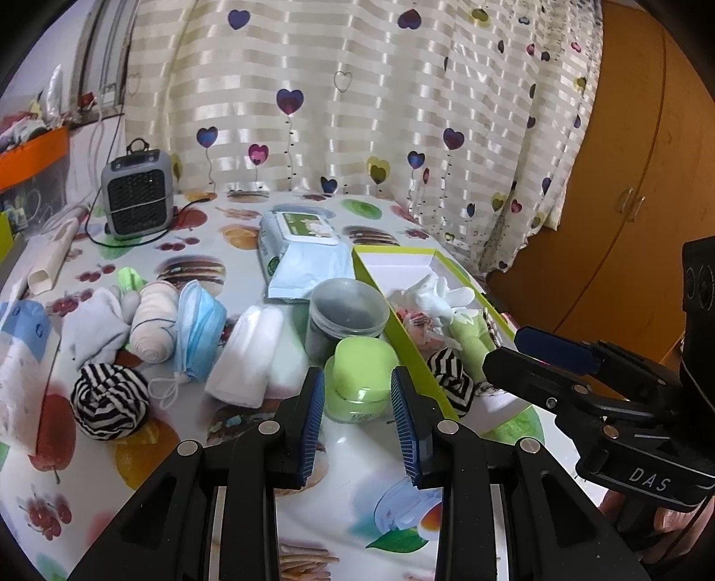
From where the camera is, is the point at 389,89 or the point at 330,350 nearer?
the point at 330,350

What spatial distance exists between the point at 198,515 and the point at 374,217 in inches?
22.34

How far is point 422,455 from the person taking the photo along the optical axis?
7.0cm

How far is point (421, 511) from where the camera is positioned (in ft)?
0.536

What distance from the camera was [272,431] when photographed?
0.246ft

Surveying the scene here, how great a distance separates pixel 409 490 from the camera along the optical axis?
0.177 m

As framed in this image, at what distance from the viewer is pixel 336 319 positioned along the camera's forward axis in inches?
8.66

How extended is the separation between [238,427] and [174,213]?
1.350 ft

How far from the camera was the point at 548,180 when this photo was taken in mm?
695

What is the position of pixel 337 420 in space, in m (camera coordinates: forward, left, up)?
(0.213, 0.016, -0.097)

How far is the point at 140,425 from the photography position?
5.80 inches

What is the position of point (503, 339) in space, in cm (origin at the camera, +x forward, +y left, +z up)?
(31.9, -19.0, -4.7)

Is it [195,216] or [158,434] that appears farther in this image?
[195,216]

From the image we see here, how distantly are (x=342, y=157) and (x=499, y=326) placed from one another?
0.519 meters

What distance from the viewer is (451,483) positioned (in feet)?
0.181

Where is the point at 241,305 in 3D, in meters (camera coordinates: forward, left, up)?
(0.283, 0.125, -0.002)

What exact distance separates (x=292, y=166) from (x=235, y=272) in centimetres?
39.2

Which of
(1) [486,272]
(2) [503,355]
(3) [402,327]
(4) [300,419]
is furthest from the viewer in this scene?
(1) [486,272]

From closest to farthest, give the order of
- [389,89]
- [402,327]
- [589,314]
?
[402,327]
[389,89]
[589,314]

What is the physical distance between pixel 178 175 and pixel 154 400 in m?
0.513

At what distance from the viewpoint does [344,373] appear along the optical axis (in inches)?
7.14

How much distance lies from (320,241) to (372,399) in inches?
7.02
